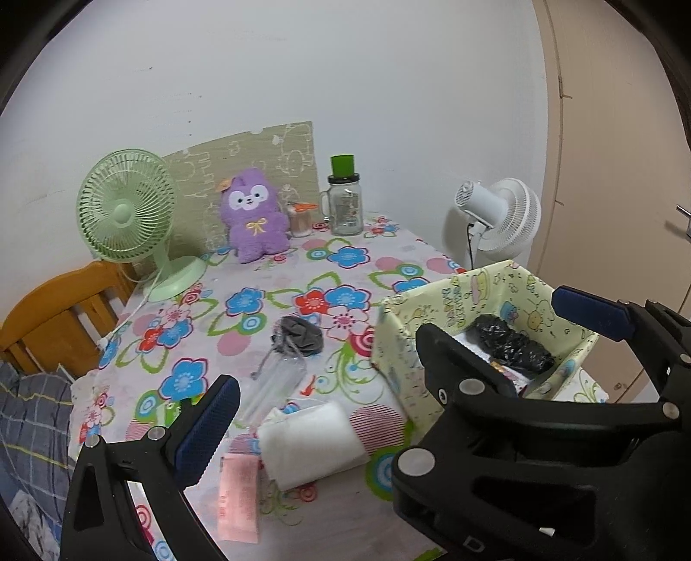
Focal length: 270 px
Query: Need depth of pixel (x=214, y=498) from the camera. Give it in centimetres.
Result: 18.0
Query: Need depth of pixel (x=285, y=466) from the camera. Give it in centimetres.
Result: 19.7
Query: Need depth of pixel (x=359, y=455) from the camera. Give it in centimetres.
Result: 21.0
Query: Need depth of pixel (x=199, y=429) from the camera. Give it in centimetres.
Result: 7.4
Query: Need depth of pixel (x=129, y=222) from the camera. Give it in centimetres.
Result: 32.7
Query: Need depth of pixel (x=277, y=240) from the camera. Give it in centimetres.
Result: 55.9
